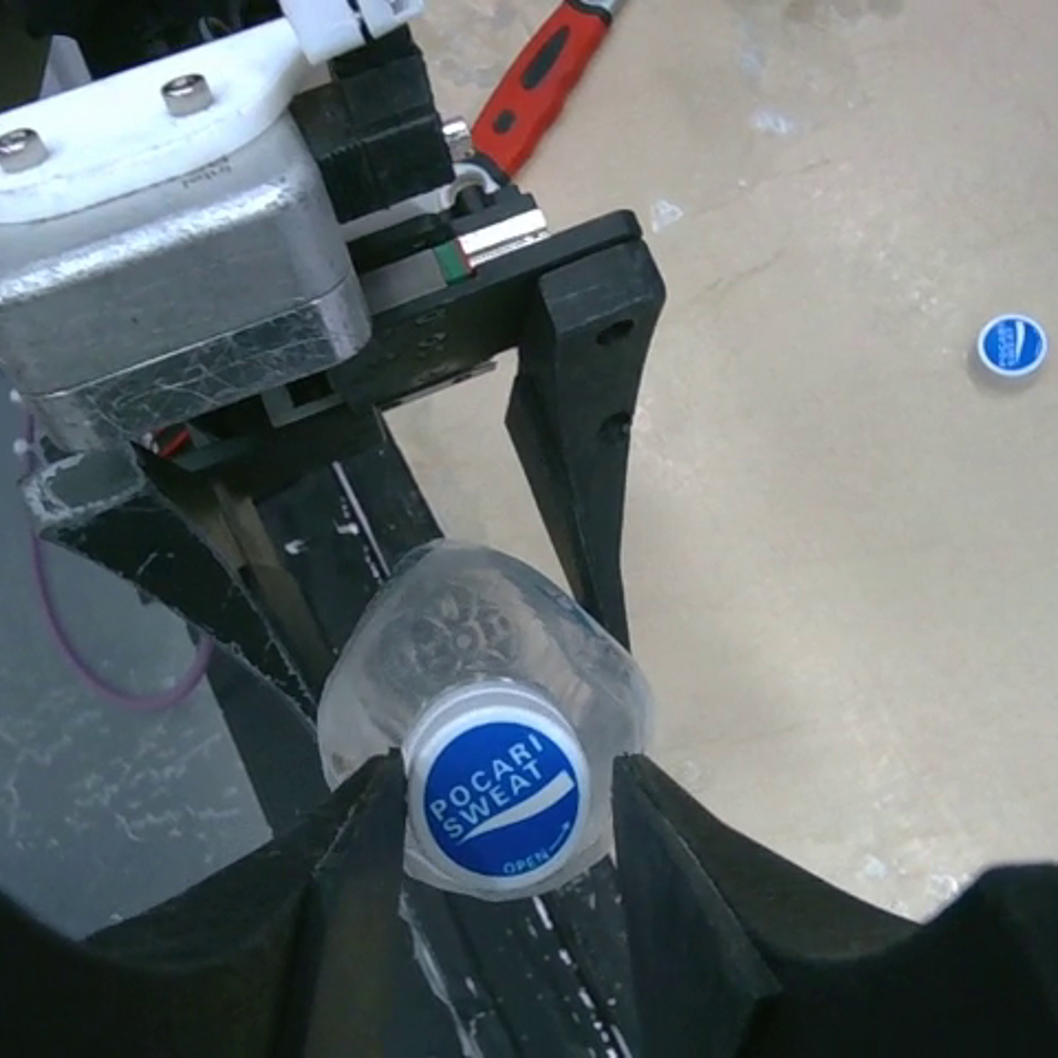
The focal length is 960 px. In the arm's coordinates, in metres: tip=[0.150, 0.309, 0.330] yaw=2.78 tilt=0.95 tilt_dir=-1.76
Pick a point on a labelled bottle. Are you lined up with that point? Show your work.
Labelled bottle: at (510, 715)
Spot straight below the gripper: (515, 775)
Error right in the image ≈ 0.000 m
Error up in the image ≈ 0.009 m
Image right, in the arm's axes = (cos(yaw), sin(yaw)) = (cos(2.78), sin(2.78)) = (-0.935, 0.354)
Image up, in the arm's axes = (-sin(yaw), cos(yaw)) = (-0.354, -0.935)
Move = error right × image right + error up × image up = 0.000 × (-0.935, 0.354) + 0.009 × (-0.354, -0.935) = (-0.003, -0.008) m
New position = tip + move = (0.150, 0.309) + (-0.003, -0.008) = (0.147, 0.301) m
Distance to move = √((-0.003)² + (-0.008)²) = 0.009 m
Lined up (within 0.02 m)? 0.009 < 0.02, so yes
